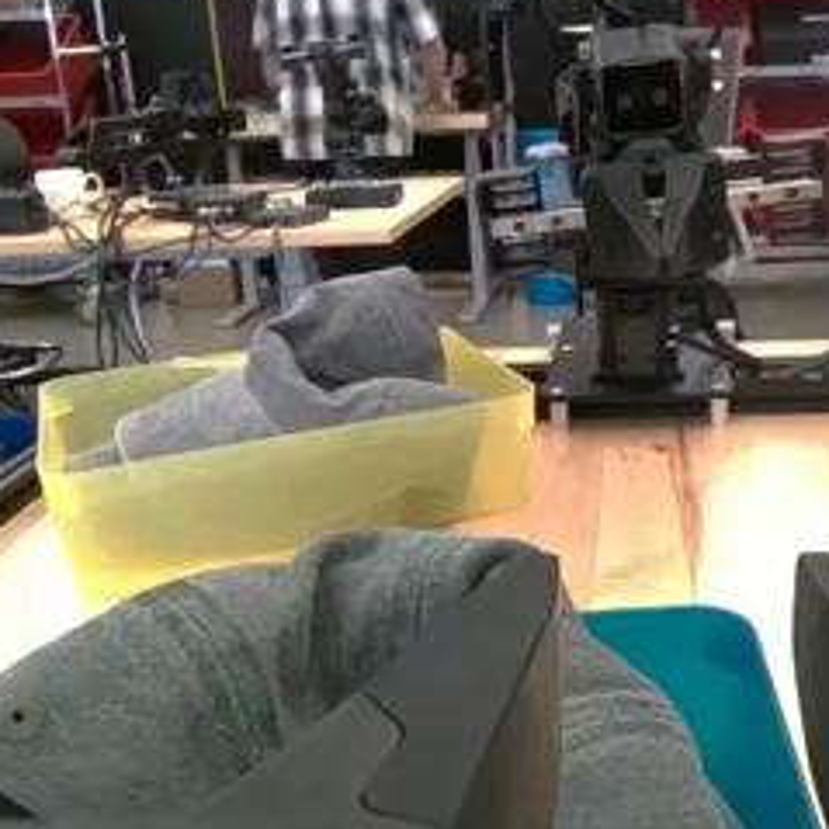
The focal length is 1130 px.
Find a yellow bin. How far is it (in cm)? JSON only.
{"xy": [175, 515], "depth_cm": 57.5}
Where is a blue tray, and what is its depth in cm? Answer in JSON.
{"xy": [691, 643], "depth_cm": 35.1}
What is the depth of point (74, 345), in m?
4.227
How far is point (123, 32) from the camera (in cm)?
517.4
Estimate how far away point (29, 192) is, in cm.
247.3
